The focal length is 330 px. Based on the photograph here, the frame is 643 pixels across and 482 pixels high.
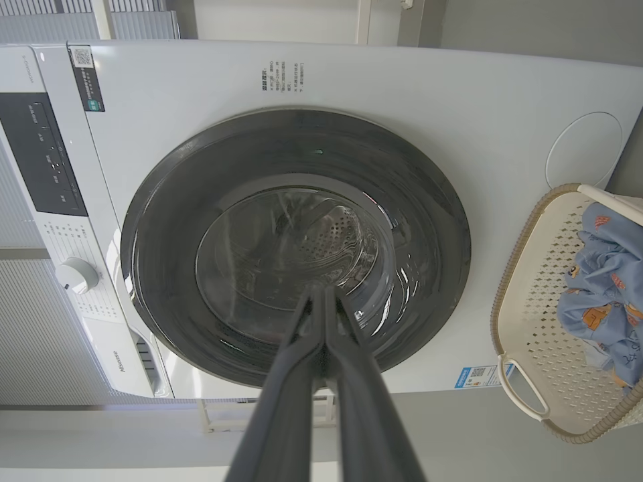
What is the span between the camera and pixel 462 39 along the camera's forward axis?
0.882 m

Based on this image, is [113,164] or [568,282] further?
[568,282]

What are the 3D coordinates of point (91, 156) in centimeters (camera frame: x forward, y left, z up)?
(36.8, 26.7, 9.7)

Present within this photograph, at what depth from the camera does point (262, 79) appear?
342mm

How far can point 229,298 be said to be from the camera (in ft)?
1.689

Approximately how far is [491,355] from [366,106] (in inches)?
20.01

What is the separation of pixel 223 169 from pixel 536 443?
73.4 centimetres

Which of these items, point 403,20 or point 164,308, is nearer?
point 164,308

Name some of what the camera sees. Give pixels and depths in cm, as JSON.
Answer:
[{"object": "door", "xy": [167, 200], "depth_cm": 36.2}, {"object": "white dial", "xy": [77, 274], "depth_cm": 43.7}]

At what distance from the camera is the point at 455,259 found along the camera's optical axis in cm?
43.7

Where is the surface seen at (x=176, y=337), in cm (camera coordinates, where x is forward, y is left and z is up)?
(48.3, 21.8, -14.5)

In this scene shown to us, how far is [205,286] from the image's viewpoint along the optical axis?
1.596ft

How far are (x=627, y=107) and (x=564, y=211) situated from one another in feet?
0.467

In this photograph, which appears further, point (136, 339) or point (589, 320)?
point (136, 339)

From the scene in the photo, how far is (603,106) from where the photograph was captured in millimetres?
392

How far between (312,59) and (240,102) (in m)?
0.088

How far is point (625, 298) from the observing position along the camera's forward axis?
0.338m

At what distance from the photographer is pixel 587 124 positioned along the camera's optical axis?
400mm
